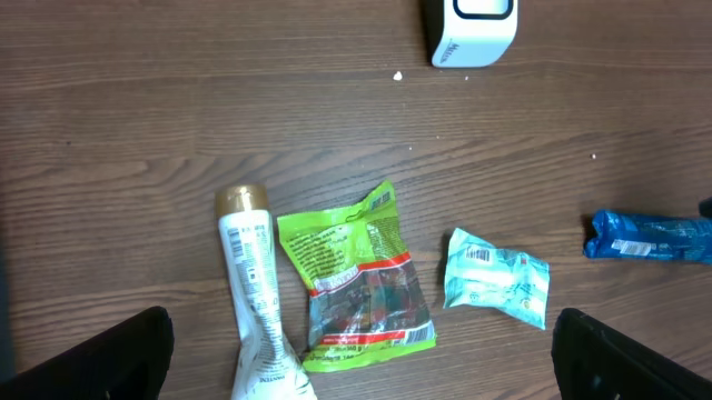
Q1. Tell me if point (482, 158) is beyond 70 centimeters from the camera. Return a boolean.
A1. false

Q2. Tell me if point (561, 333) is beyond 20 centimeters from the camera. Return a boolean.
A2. false

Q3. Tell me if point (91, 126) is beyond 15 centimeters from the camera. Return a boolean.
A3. true

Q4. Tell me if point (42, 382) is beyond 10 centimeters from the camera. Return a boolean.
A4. false

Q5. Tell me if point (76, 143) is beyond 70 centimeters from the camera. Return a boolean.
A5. false

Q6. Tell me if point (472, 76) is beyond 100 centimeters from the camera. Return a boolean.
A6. false

